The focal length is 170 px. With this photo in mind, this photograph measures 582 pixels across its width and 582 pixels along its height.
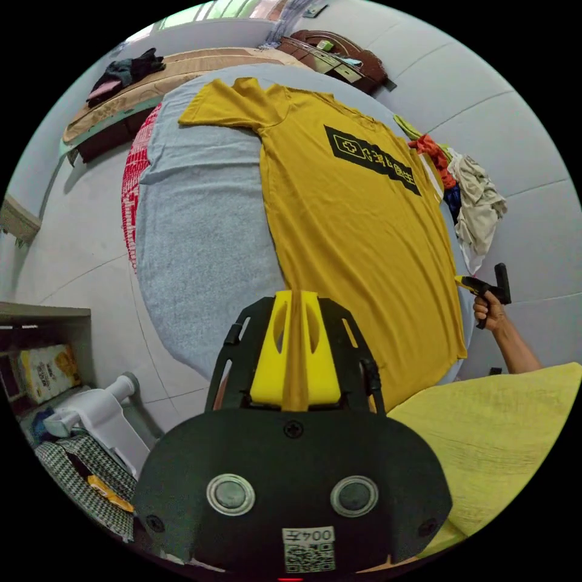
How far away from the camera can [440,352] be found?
1.033 ft

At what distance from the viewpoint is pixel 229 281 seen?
0.168m

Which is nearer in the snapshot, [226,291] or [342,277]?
[226,291]

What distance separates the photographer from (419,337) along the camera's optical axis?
0.915 feet

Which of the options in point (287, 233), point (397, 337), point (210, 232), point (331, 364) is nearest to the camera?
point (331, 364)

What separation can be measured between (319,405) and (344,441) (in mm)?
19

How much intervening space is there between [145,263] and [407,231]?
0.432 metres

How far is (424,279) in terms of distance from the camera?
30.0 cm

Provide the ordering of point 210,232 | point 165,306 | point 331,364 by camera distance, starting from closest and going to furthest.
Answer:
1. point 331,364
2. point 165,306
3. point 210,232

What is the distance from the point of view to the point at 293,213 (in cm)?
19.8

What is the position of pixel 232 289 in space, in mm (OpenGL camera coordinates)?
(-62, 8, -169)

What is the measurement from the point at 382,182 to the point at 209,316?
0.398 m

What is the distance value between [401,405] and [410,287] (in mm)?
228

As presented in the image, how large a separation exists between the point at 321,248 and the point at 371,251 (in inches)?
3.60

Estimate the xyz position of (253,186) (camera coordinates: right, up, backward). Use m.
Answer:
(-0.050, 0.139, -0.185)

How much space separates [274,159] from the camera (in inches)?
7.68

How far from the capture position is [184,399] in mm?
773

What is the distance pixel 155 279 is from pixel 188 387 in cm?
96.3

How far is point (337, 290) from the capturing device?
21.1 cm

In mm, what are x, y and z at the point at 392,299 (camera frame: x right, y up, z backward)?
(161, -4, -251)

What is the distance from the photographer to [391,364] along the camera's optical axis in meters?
0.242

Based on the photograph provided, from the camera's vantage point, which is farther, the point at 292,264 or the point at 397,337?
the point at 397,337

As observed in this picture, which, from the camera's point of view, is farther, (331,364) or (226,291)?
(226,291)
